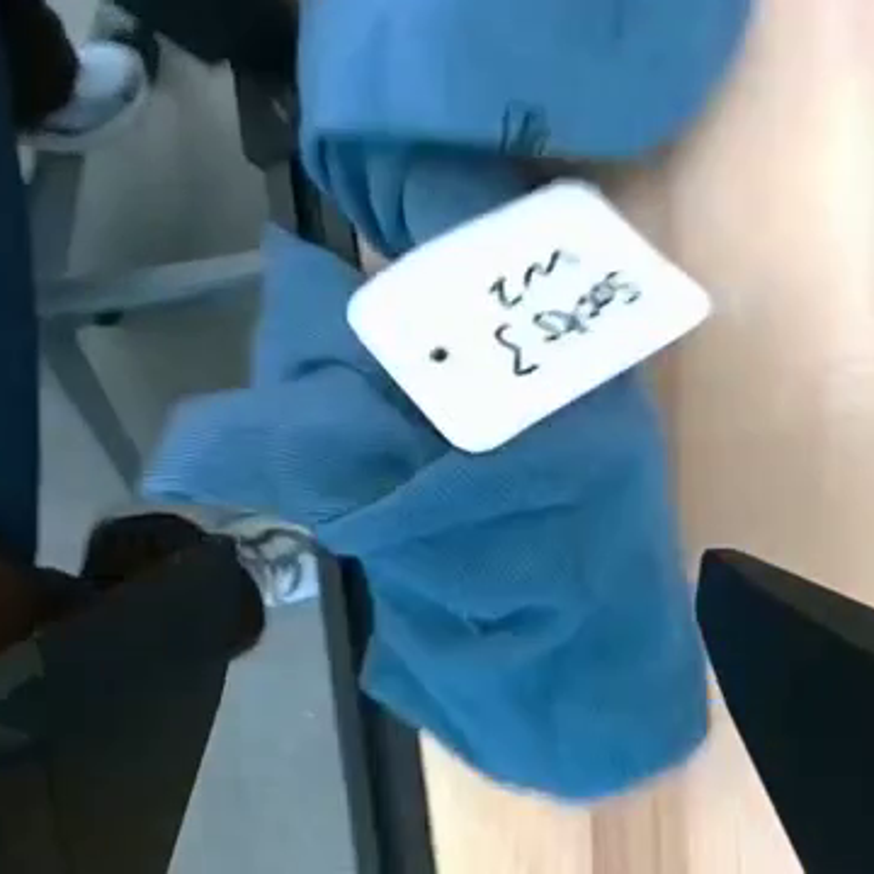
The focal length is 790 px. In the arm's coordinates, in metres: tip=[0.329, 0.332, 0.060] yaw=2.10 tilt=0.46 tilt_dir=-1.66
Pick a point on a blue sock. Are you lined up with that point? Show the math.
Blue sock: at (518, 559)
Where the gripper would land: (492, 560)
Offset right in the picture ≈ 0.004 m
Offset up in the picture ≈ 0.000 m
Picture right, in the arm's axes = (cos(yaw), sin(yaw)) = (cos(2.10), sin(2.10)) = (-0.505, 0.863)
Picture up, in the arm's axes = (-sin(yaw), cos(yaw)) = (-0.863, -0.505)
Move = offset right × picture right + offset up × picture up = 0.004 × (-0.505, 0.863) + 0.000 × (-0.863, -0.505) = (-0.002, 0.003) m
Goal = tip + move = (0.329, 0.332) + (-0.002, 0.003) = (0.327, 0.335) m
Distance to move = √((-0.002)² + 0.003²) = 0.004 m
Lined up (within 0.02 m)? 0.004 < 0.02, so yes
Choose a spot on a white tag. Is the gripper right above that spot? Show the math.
White tag: at (530, 316)
Where the gripper would land: (492, 560)
Offset right in the picture ≈ 0.004 m
Offset up in the picture ≈ 0.036 m
Picture right, in the arm's axes = (cos(yaw), sin(yaw)) = (cos(2.10), sin(2.10)) = (-0.505, 0.863)
Picture up, in the arm's axes = (-sin(yaw), cos(yaw)) = (-0.863, -0.505)
Move = offset right × picture right + offset up × picture up = 0.004 × (-0.505, 0.863) + 0.036 × (-0.863, -0.505) = (-0.033, -0.015) m
Goal = tip + move = (0.329, 0.332) + (-0.033, -0.015) = (0.296, 0.317) m
Distance to move = √((-0.033)² + (-0.015)²) = 0.036 m
Lined up (within 0.02 m)? 0.036 ≥ 0.02, so no
